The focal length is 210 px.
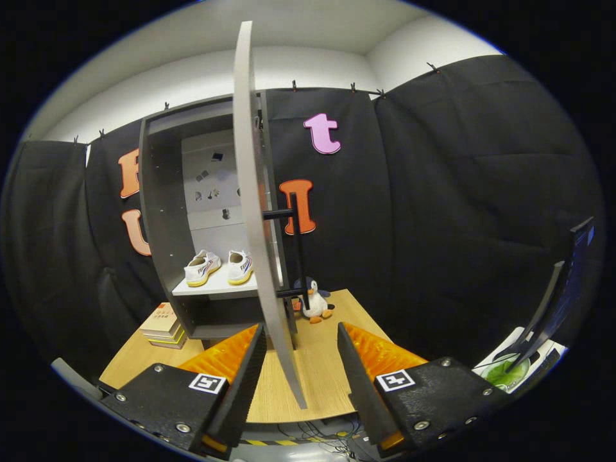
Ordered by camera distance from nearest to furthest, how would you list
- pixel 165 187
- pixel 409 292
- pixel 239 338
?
pixel 239 338, pixel 165 187, pixel 409 292

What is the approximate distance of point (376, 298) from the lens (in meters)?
1.176

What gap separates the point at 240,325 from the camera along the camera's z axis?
61.0cm

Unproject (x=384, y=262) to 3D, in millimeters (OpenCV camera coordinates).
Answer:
(437, 204, 1138)

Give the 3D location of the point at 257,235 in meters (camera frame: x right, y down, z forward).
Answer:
(-0.040, 0.004, 0.164)

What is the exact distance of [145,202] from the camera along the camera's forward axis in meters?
0.446

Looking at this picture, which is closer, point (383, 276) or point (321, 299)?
point (321, 299)

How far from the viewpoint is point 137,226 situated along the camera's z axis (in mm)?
839

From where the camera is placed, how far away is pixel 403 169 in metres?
1.035

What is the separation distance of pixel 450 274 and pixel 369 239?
0.489m

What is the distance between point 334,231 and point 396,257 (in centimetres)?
45.3

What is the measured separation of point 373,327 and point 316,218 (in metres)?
0.622

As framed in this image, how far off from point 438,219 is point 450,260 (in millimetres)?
239

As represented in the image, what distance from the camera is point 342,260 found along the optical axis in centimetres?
108.9

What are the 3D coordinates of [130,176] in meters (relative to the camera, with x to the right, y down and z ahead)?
(-0.921, -0.343, 0.772)

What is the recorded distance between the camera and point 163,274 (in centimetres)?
48.6

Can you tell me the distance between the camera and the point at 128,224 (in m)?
0.823

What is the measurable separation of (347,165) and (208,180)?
0.665 m

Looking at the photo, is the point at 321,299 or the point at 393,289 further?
the point at 393,289

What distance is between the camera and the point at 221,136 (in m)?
0.729

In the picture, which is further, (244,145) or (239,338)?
(244,145)

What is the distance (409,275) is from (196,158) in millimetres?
1278

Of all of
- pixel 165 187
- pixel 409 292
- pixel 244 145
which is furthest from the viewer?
pixel 409 292
